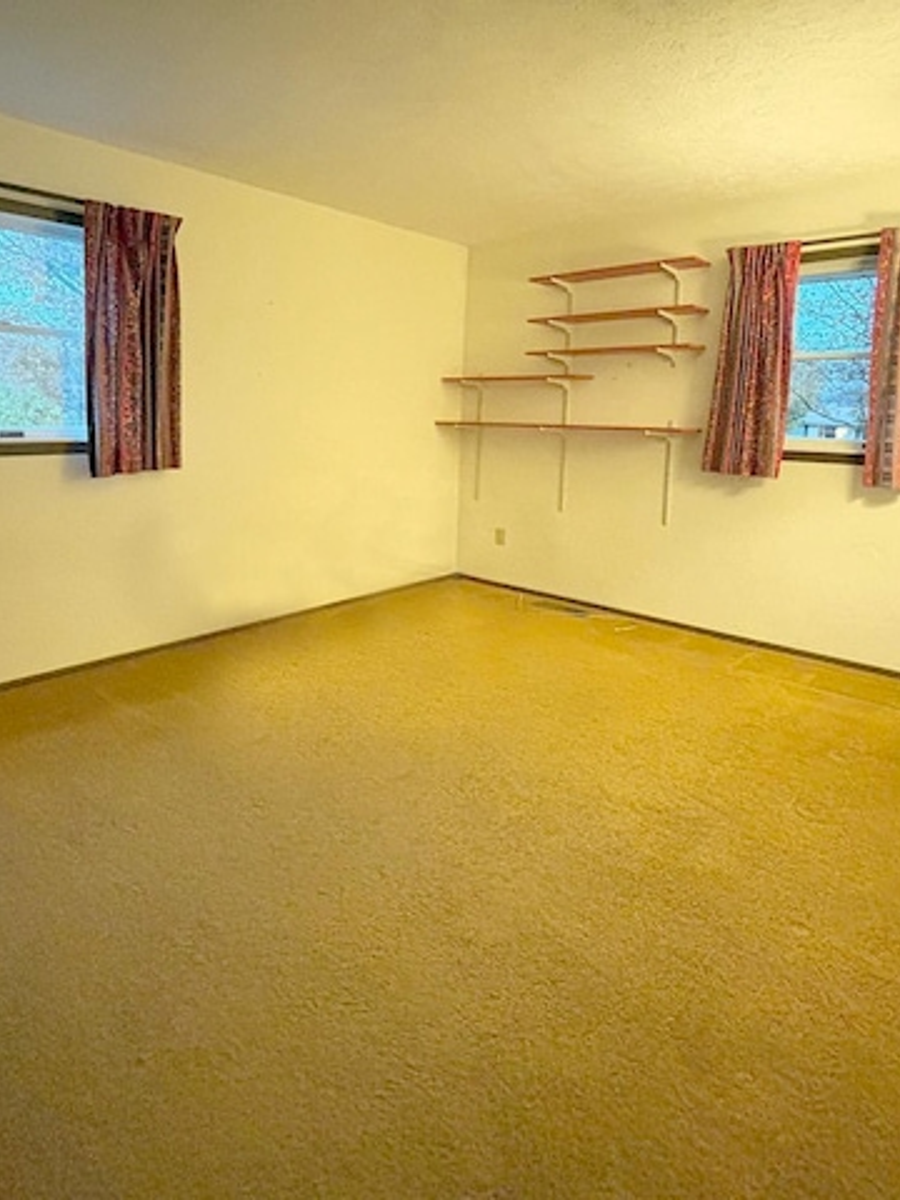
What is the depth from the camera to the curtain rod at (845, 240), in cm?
394.5
